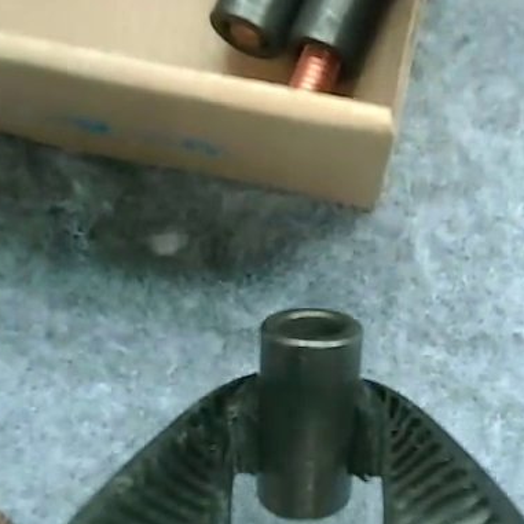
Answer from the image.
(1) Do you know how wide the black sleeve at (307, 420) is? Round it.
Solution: I'd put it at 0.02 m.
